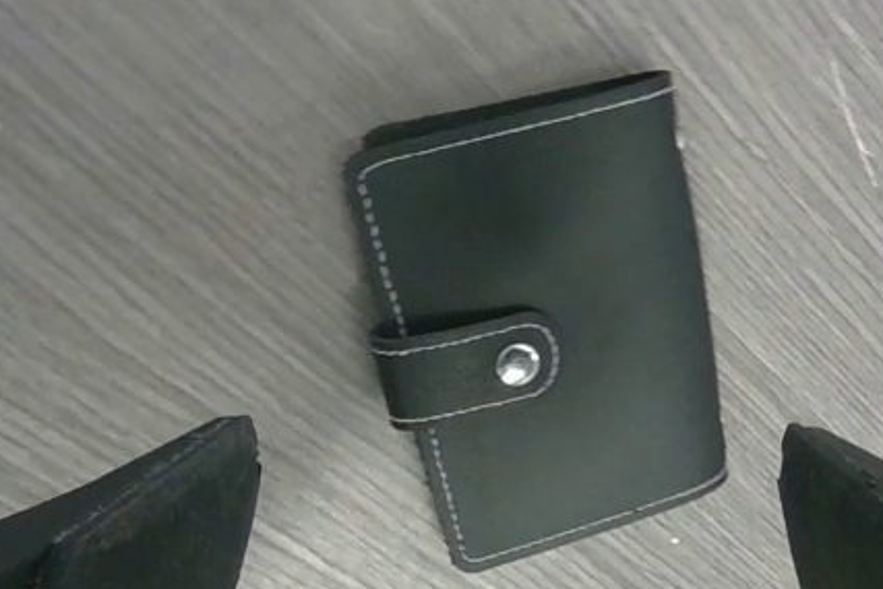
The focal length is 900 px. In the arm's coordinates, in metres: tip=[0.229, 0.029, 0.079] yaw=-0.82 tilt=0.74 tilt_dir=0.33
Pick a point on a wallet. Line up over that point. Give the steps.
Wallet: at (540, 342)
Where the gripper would land: (437, 376)
Error right in the image ≈ 0.024 m
Error up in the image ≈ 0.006 m
Image right, in the arm's axes = (cos(yaw), sin(yaw)) = (cos(-0.82), sin(-0.82)) = (0.682, -0.731)
Image up, in the arm's axes = (-sin(yaw), cos(yaw)) = (0.731, 0.682)
Move = error right · image right + error up · image up = 0.024 · (0.682, -0.731) + 0.006 · (0.731, 0.682) = (0.021, -0.013) m
Target = tip + move = (0.229, 0.029) + (0.021, -0.013) = (0.250, 0.016) m
Length of the move = √(0.021² + (-0.013)²) = 0.025 m
Lined up already (within 0.02 m)? 0.025 ≥ 0.02, so no
